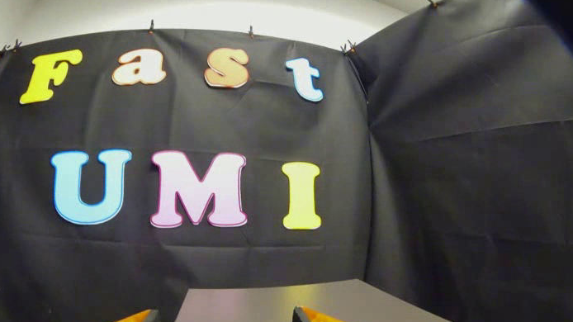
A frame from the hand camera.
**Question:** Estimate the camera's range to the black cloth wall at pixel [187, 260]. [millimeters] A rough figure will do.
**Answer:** 770

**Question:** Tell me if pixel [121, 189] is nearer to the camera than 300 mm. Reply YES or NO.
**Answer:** NO

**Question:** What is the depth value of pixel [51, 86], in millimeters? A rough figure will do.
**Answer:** 760

